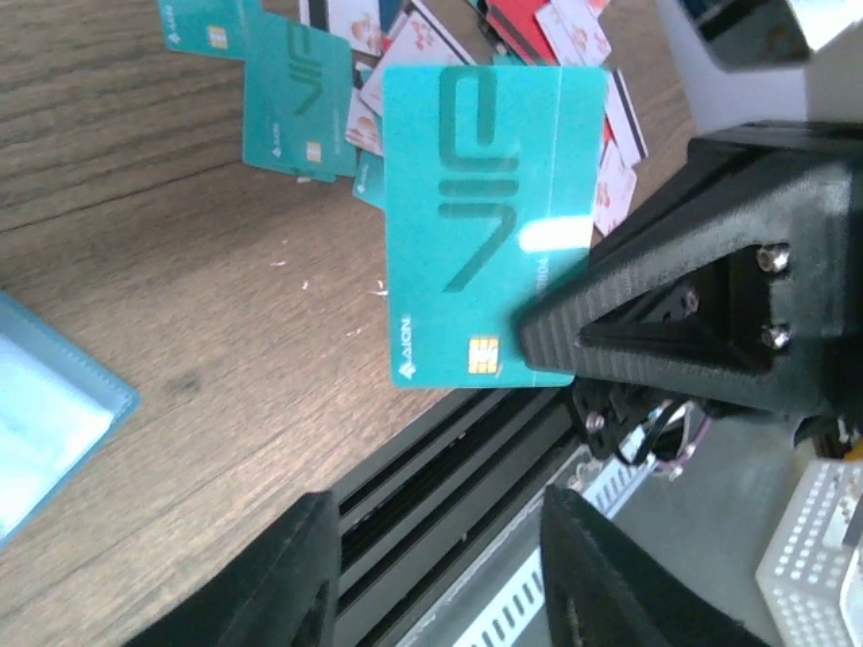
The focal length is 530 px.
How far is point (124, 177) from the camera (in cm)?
24.3
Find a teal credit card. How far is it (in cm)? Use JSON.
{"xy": [492, 158], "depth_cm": 12.9}
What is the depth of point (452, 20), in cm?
37.2
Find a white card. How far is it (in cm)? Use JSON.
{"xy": [583, 27], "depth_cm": 46.4}
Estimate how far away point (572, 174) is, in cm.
13.2
